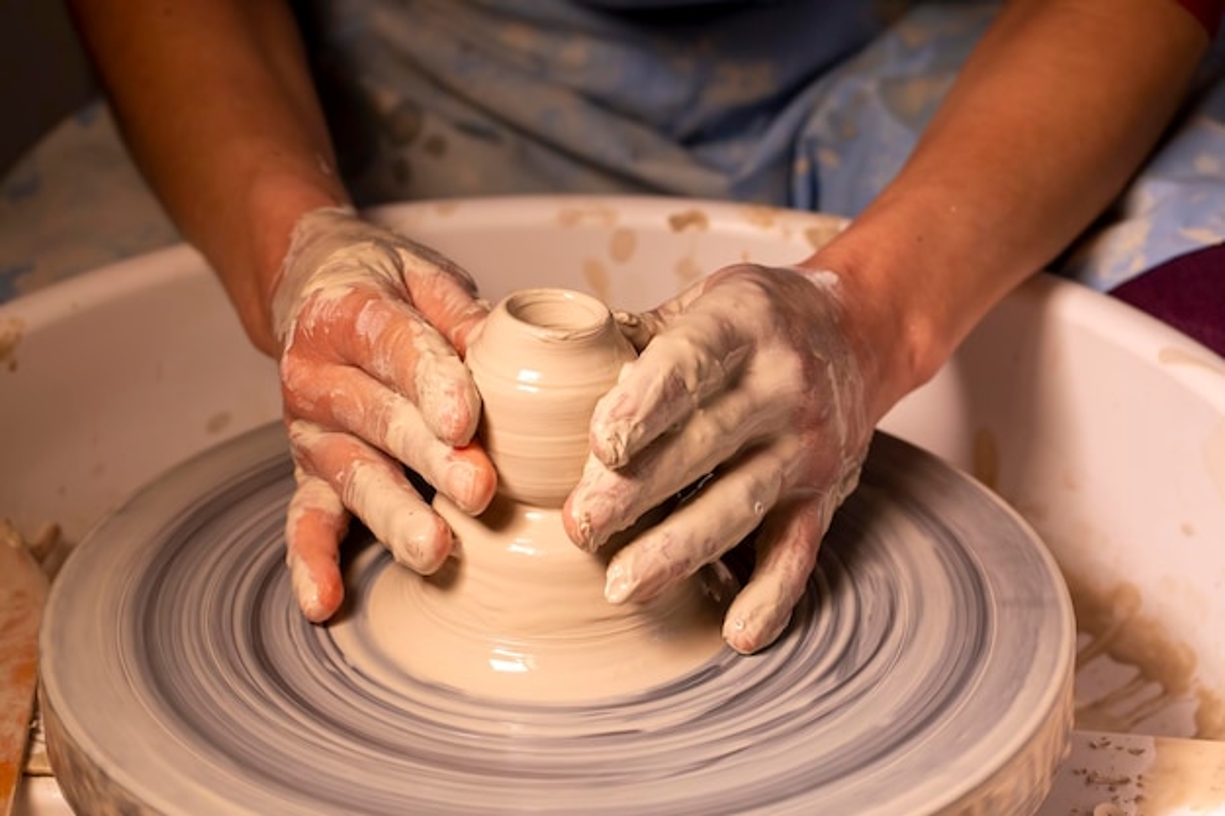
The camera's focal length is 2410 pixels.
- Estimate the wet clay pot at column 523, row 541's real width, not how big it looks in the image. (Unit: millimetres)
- It measures about 143 millimetres.
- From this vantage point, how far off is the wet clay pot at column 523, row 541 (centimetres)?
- Roughly 84.5 centimetres from the viewpoint.
